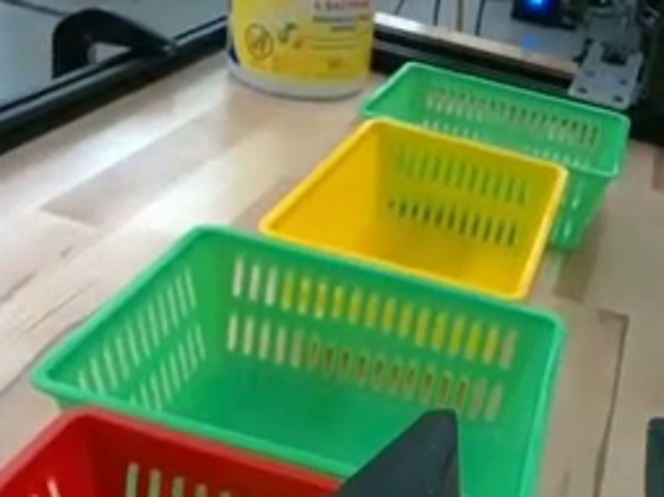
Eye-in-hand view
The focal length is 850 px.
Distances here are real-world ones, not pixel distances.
What's the distance between pixel (368, 474) and pixel (316, 485)? Answer: The direct distance between pixel (368, 474) and pixel (316, 485) works out to 15.3 centimetres.
Please give distance of pixel (368, 27) from pixel (391, 157). Answer: The estimated distance from pixel (391, 157) to pixel (368, 27) is 20.9 centimetres.
Which has the larger depth value, pixel (131, 29) or pixel (477, 258)? Answer: Between pixel (131, 29) and pixel (477, 258), the one lying at greater depth is pixel (131, 29).
Tell me the distance from the camera to pixel (368, 474). Answer: The camera is separated from pixel (368, 474) by 8.5 centimetres.
Pixel (154, 347) — depth? Answer: In this image, the depth of pixel (154, 347) is roughly 32.0 centimetres.
Could you work out the distance between pixel (477, 258) and pixel (154, 347)? Answer: The distance from pixel (477, 258) to pixel (154, 347) is 19.8 centimetres.
